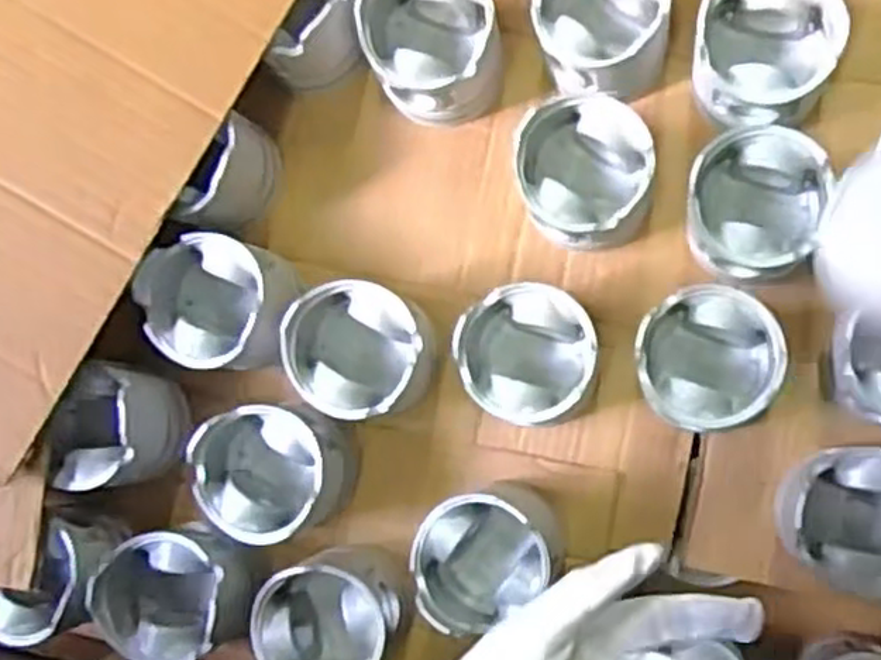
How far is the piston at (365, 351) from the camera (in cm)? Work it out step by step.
Opposite edges: (278, 349), (432, 349)
Actual size ≈ 10.9 cm
Size in the image = 432 - 278 = 154 px
Focal length ≈ 920 px
Depth = focal length × actual size / size in the image = 920 × 10.9 / 154 = 65.1 cm
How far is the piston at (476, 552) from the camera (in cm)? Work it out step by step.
Opposite edges: (475, 491), (475, 639)
Actual size ≈ 10.3 cm
Size in the image = 639 - 491 = 148 px
Depth = focal length × actual size / size in the image = 920 × 10.3 / 148 = 64.0 cm
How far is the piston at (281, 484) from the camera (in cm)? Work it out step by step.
Opposite edges: (185, 472), (356, 472)
Actual size ≈ 12.4 cm
Size in the image = 356 - 185 = 171 px
Depth = focal length × actual size / size in the image = 920 × 12.4 / 171 = 66.7 cm
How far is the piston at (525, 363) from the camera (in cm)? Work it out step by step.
Opposite edges: (451, 351), (599, 351)
Actual size ≈ 10.4 cm
Size in the image = 599 - 451 = 148 px
Depth = focal length × actual size / size in the image = 920 × 10.4 / 148 = 64.6 cm
